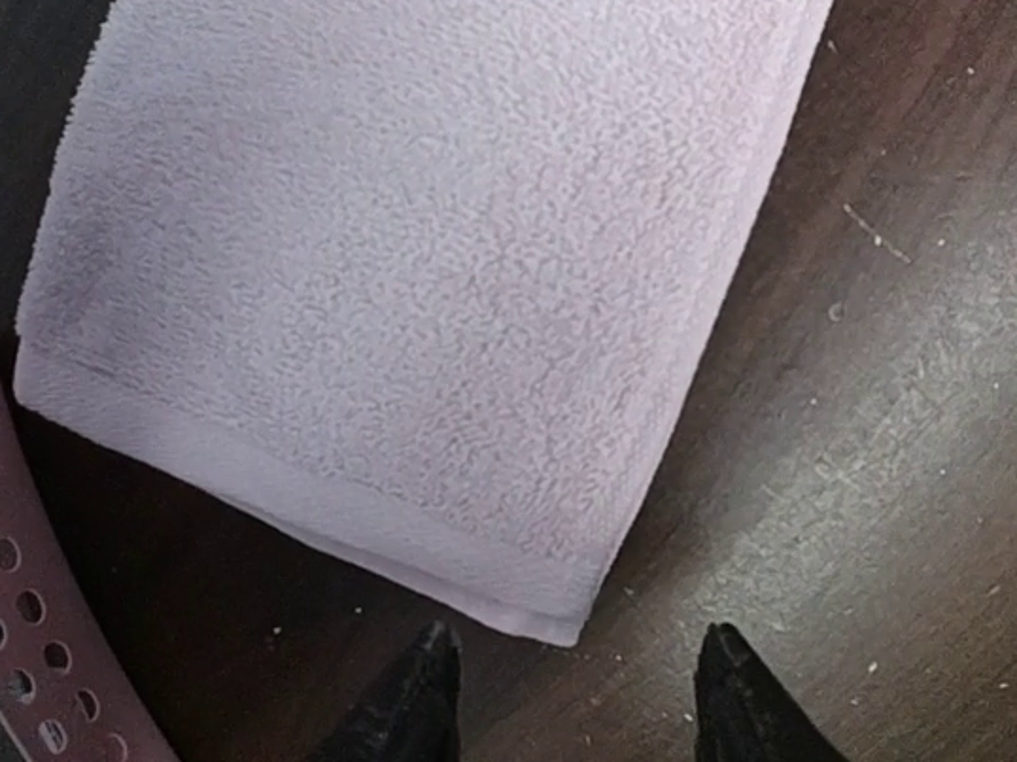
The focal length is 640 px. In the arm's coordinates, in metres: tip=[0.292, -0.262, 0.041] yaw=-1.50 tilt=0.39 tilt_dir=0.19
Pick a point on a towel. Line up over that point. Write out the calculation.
Towel: at (428, 127)
Where the gripper would land: (581, 585)
Error right in the picture ≈ -0.029 m
Error up in the picture ≈ 0.089 m
Picture right, in the arm's axes = (cos(yaw), sin(yaw)) = (cos(-1.50), sin(-1.50)) = (0.071, -0.997)
Picture up, in the arm's axes = (-sin(yaw), cos(yaw)) = (0.997, 0.071)
Move = error right × picture right + error up × picture up = -0.029 × (0.071, -0.997) + 0.089 × (0.997, 0.071) = (0.087, 0.035) m
Target = tip + move = (0.292, -0.262) + (0.087, 0.035) = (0.379, -0.227) m
Length of the move = √(0.087² + 0.035²) = 0.094 m
Lined up to begin with (within 0.02 m)? 0.094 ≥ 0.02, so no
